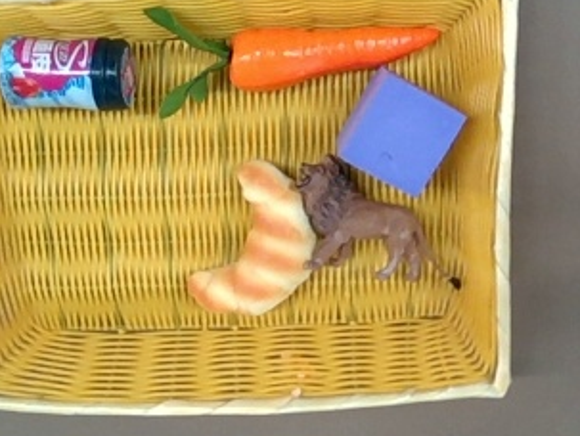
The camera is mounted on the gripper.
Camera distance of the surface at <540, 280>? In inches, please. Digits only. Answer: 21.5
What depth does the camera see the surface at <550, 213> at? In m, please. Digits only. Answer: 0.534
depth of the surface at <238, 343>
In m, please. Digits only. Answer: 0.562
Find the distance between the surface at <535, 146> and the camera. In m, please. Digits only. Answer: 0.522
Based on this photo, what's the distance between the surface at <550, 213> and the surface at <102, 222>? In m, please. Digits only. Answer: 0.331
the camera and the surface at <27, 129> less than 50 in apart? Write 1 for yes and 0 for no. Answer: 1
